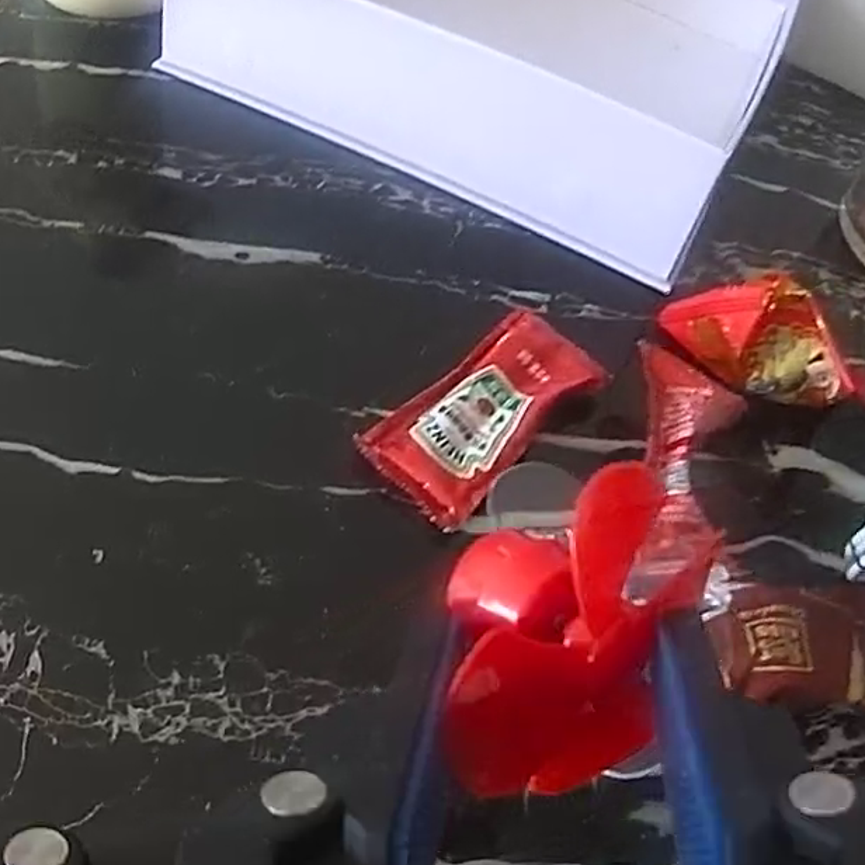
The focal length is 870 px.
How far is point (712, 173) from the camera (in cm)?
26.0
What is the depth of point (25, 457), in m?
0.191
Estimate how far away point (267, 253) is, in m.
0.258
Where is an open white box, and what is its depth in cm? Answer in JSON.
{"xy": [476, 56], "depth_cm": 25.9}
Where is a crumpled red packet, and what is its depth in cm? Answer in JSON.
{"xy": [761, 344], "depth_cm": 25.8}
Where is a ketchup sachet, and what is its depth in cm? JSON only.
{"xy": [483, 421], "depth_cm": 23.0}
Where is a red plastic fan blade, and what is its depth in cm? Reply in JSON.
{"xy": [551, 711], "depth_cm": 10.4}
